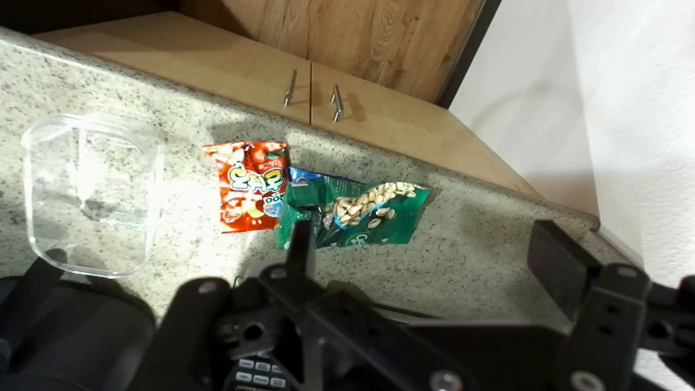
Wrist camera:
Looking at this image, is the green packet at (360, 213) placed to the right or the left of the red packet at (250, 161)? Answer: right
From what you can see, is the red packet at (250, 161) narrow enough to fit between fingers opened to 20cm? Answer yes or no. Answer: Yes
